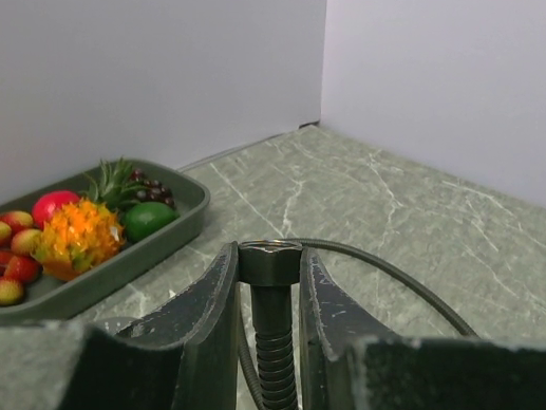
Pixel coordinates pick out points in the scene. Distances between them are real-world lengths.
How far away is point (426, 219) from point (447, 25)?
1.269 ft

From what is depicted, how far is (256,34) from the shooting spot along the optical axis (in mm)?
869

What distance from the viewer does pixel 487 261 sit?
613 mm

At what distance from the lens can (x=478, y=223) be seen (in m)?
0.70

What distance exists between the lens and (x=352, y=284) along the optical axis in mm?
575

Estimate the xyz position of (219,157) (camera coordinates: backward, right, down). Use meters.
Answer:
(-0.920, -0.118, -0.104)

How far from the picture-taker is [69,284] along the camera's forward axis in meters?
0.49

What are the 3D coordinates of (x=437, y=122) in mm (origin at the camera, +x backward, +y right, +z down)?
(-871, 355, -178)

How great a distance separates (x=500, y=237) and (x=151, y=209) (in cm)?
56.0

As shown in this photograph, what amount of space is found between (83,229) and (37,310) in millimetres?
108

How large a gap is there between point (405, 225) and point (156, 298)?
1.356 ft

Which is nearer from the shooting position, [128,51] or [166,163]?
[128,51]

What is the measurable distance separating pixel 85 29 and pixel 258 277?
0.68m

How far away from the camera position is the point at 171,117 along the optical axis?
824 mm

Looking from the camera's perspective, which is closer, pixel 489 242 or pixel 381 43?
pixel 489 242

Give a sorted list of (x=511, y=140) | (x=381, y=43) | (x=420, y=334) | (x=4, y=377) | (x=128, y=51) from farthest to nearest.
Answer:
(x=381, y=43) > (x=511, y=140) > (x=128, y=51) > (x=420, y=334) > (x=4, y=377)

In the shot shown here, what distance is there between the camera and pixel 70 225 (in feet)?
1.76

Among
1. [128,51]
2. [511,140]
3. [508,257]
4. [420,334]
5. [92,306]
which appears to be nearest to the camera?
[420,334]

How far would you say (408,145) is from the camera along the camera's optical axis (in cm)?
94.8

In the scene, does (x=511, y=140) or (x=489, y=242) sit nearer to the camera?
(x=489, y=242)

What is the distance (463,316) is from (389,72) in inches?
23.30

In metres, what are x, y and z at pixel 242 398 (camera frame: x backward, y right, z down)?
(-0.063, -0.005, 0.030)

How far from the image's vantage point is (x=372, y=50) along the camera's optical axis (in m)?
0.92
